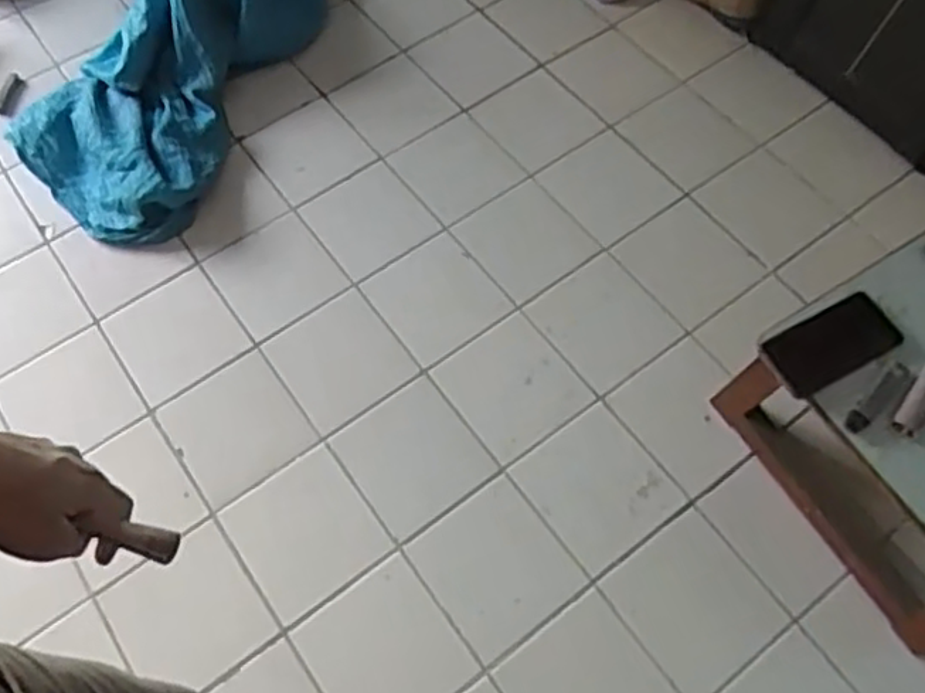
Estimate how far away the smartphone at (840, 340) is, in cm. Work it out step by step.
Opposite edges: (778, 377), (886, 314)
Actual size parallel to the image plane ≈ 14.8 cm
Size in pixels = √((886 − 778)² + (377 − 314)²) = 125 px
Focal length ≈ 850 px
Depth = focal length × actual size ÷ size in pixels = 850 × 14.8 ÷ 125 = 100.6 cm
